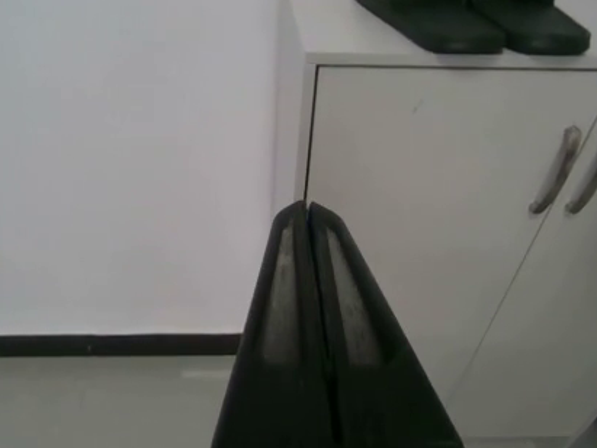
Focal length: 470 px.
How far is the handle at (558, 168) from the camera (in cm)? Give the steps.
Physical size ≈ 7.7 cm
Edges: (538, 212), (578, 128)
Apparent size = √((578 − 538)² + (212 − 128)²) = 93 px
Distance from the camera = focal length × physical size ÷ apparent size = 470 × 7.7 ÷ 93 = 38.9 cm
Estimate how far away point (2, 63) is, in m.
0.568
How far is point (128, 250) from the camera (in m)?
0.752
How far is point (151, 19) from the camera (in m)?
0.549
